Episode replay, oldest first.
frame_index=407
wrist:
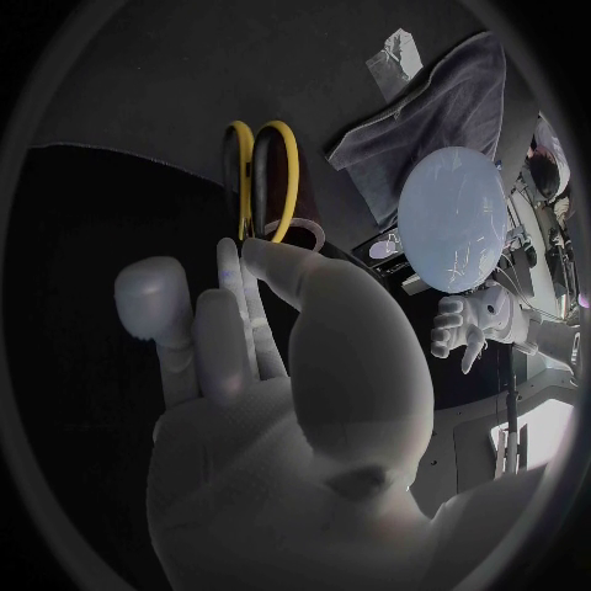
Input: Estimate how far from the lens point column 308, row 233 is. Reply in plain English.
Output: That's 18.2 cm.
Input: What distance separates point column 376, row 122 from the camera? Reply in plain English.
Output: The depth is 14.4 cm.
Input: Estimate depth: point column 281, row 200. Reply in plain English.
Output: Approximately 13.9 cm.
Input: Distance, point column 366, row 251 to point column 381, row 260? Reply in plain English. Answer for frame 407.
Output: Somewhere around 8.5 cm.
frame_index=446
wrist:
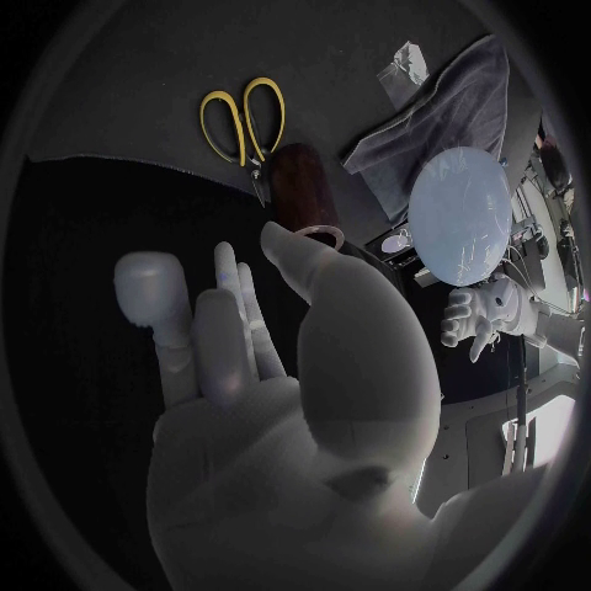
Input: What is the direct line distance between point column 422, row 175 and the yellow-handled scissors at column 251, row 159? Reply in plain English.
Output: roughly 26.0 cm
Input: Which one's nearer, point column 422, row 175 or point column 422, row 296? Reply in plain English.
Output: Point column 422, row 175, it seems.
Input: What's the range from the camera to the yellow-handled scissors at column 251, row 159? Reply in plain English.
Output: I'd say 19.0 cm.
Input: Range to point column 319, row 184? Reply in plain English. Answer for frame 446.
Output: Point column 319, row 184 sits about 17.2 cm away.
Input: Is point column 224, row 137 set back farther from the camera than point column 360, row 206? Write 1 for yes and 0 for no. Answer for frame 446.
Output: 0
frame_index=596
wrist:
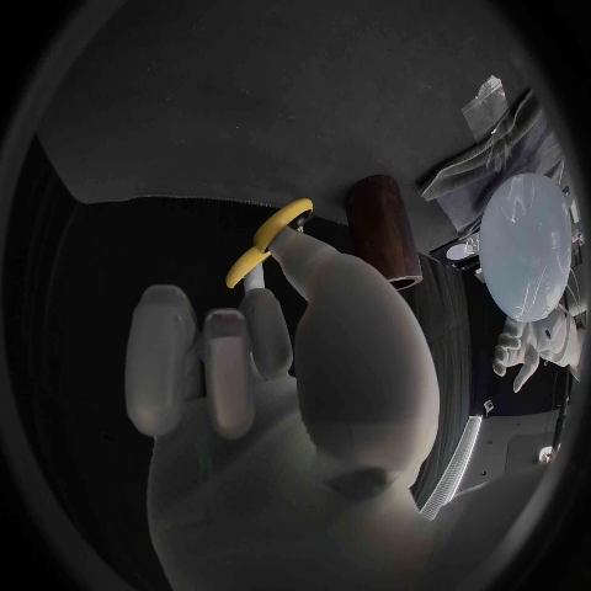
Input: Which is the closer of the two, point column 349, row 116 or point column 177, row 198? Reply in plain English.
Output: Point column 349, row 116.
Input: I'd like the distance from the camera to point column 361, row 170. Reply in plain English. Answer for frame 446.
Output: It's about 21.1 cm away.
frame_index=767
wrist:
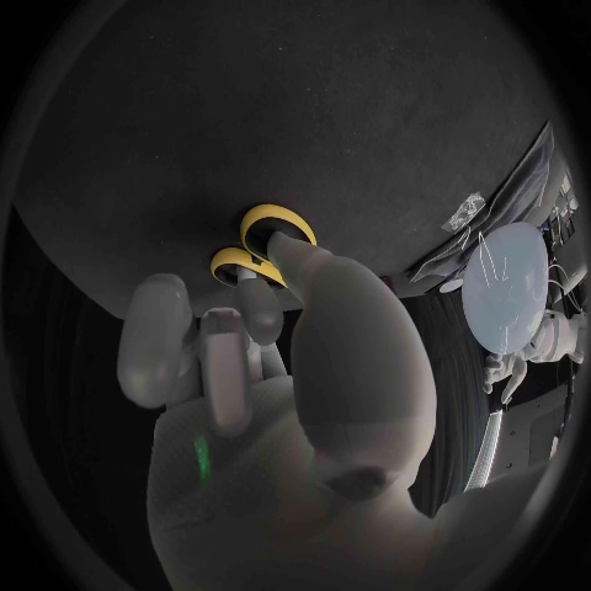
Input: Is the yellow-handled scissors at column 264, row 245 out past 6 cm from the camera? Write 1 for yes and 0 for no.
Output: 1
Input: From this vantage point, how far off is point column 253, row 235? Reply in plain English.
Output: Point column 253, row 235 sits about 12.3 cm away.
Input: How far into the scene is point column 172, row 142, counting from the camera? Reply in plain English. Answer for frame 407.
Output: It's about 13.2 cm away.
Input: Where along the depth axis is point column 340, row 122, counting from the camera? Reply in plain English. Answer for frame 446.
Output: It's about 16.0 cm away.
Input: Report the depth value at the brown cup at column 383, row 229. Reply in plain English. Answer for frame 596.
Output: It's 16.2 cm away.
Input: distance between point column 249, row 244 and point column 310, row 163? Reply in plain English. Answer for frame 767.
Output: Just about 6.5 cm.
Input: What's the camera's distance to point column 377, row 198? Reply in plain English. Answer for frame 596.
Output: Estimated at 16.8 cm.
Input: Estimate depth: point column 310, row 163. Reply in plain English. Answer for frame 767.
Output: Approximately 8.4 cm.
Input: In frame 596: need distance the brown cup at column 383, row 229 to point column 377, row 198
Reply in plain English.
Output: approx 3.3 cm
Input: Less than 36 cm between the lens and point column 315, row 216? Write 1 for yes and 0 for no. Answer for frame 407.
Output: 1
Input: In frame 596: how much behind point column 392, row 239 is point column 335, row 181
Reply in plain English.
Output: 2.8 cm more distance.
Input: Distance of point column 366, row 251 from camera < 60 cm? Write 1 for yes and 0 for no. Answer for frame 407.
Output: 1
